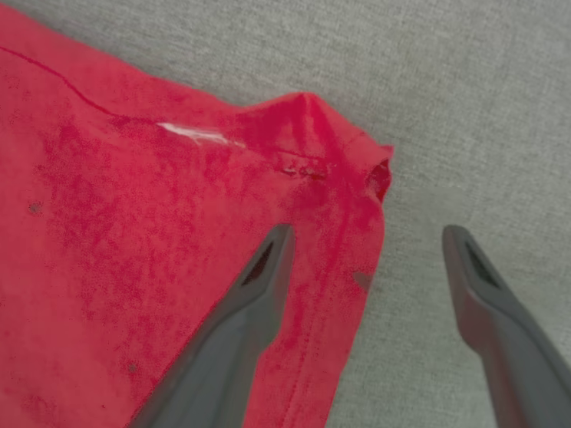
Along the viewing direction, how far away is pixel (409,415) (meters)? 0.155 m
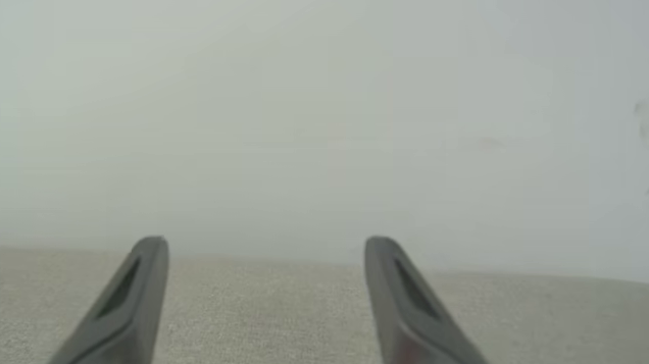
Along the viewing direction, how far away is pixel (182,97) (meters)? 0.608 m
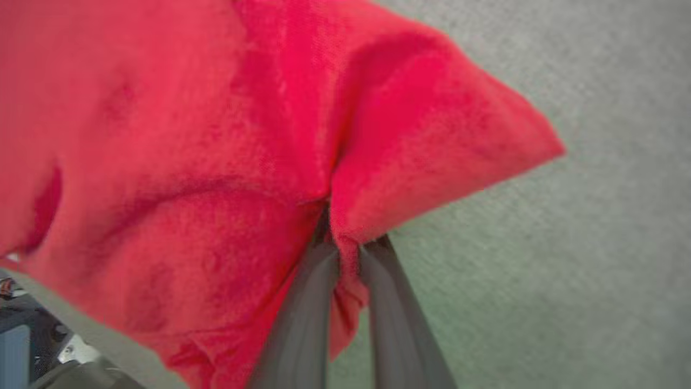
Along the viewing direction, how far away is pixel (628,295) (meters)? 0.120 m
